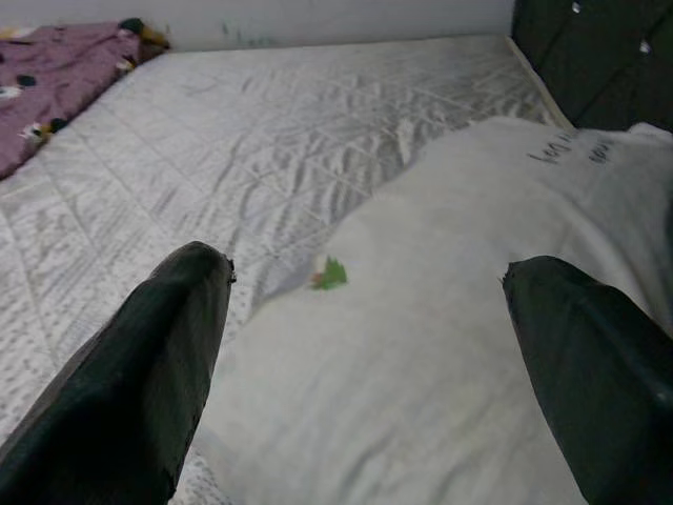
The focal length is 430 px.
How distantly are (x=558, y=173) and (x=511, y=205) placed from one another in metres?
0.083

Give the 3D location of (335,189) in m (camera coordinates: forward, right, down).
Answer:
(0.726, -0.004, -0.103)

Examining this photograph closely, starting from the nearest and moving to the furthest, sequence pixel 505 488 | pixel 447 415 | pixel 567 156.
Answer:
pixel 505 488
pixel 447 415
pixel 567 156

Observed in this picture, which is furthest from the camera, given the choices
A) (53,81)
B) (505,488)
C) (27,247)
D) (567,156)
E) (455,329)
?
(53,81)

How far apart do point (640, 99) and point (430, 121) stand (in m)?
0.369

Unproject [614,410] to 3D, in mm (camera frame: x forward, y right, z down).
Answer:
(67, 43, 25)

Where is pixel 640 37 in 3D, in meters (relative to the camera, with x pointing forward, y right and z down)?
(0.599, 0.417, -0.296)

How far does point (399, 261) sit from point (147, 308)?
296 millimetres

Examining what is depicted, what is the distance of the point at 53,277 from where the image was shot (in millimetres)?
620

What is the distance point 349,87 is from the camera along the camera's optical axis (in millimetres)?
1039

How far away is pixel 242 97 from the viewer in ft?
3.444

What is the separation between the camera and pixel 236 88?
1094mm

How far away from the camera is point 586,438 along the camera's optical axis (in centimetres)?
7.4

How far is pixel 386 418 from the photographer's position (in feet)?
0.891

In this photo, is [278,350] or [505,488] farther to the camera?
[278,350]

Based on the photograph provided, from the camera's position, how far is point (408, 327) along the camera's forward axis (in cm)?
30.7

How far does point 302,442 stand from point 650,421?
25.7cm

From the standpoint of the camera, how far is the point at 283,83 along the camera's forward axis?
1092 mm

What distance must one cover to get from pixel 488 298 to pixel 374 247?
10.7cm

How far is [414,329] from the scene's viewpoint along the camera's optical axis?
11.98 inches

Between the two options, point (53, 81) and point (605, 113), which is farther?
point (53, 81)

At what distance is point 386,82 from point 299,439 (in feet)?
3.061
